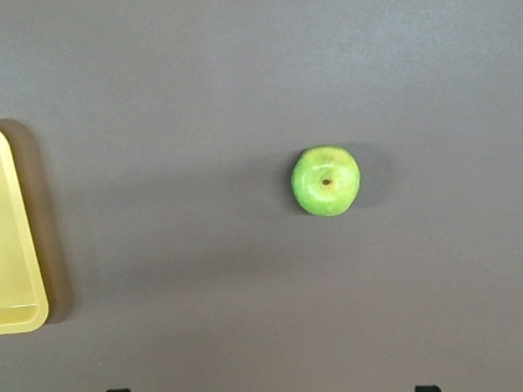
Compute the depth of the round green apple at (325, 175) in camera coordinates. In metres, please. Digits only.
0.512
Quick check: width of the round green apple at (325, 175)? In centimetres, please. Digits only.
7.3
